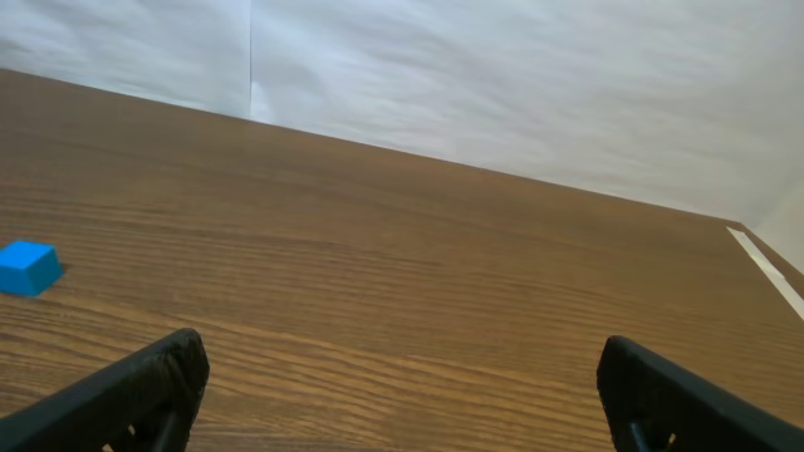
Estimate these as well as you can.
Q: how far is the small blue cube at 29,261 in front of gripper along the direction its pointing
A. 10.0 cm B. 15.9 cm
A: B.
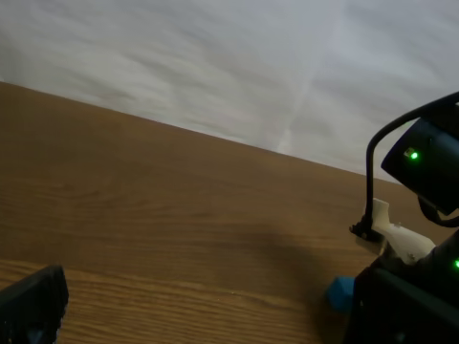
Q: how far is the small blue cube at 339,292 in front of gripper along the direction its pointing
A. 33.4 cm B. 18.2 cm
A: B.
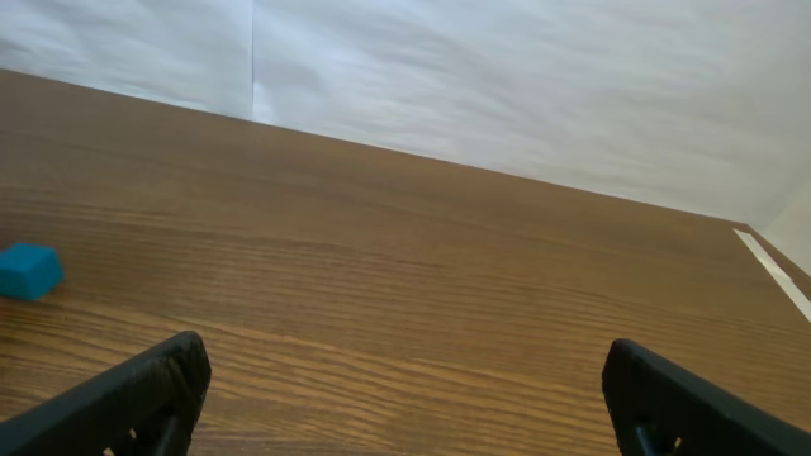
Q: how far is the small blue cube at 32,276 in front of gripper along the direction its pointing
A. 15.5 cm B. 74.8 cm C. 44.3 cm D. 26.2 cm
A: A.
